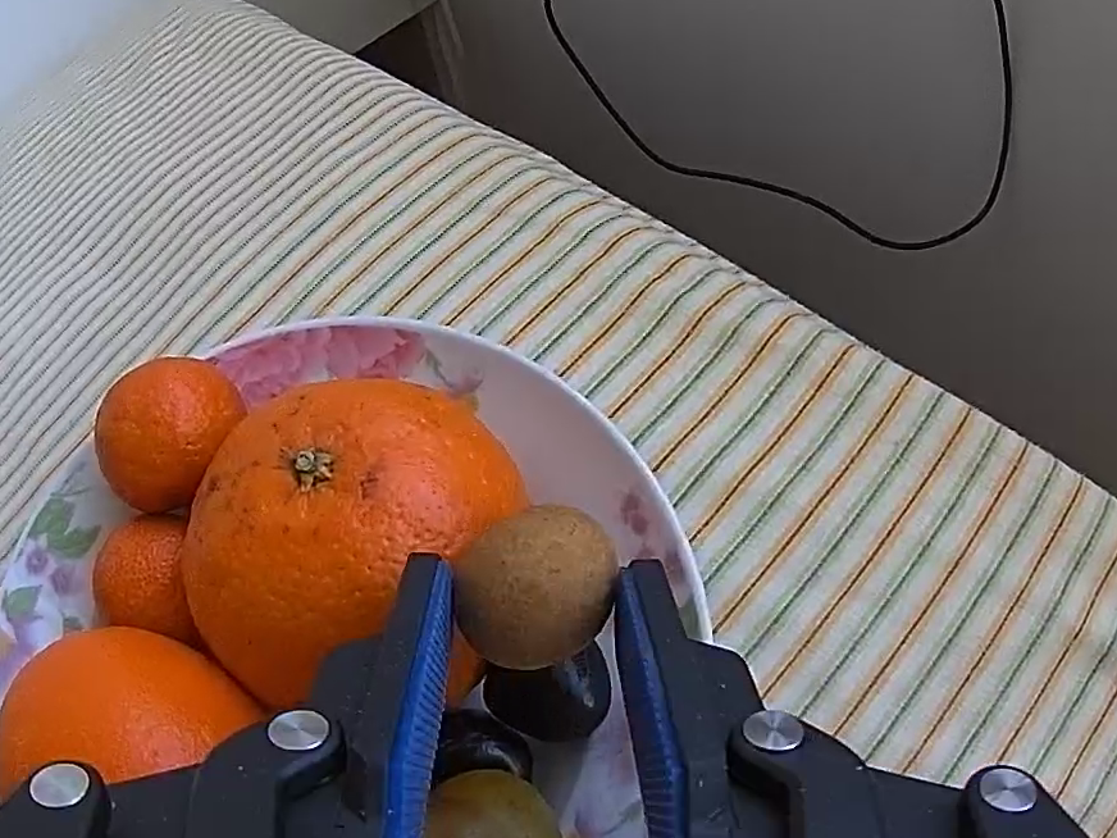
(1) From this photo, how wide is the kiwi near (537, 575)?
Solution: Approximately 1.0 inches.
